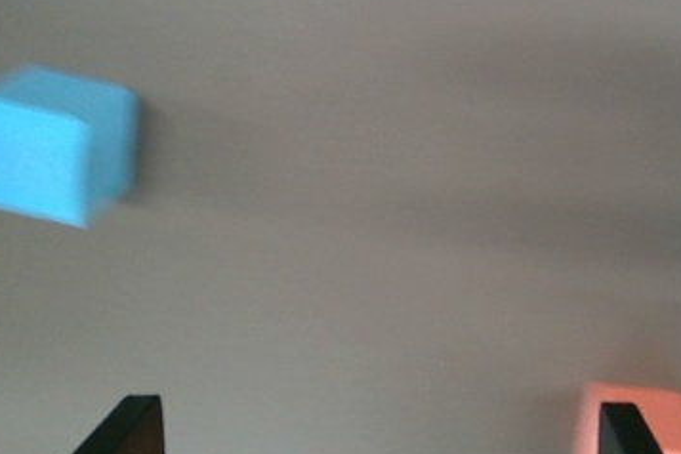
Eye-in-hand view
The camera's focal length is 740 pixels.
How far forward until the jaws are level with the blue block at (52, 134)?
Answer:
8.6 inches
how to center the jaws on the blue block at (52, 134)? left or right, up or down, how much
Answer:
7.2 inches to the left, then 1.6 inches up
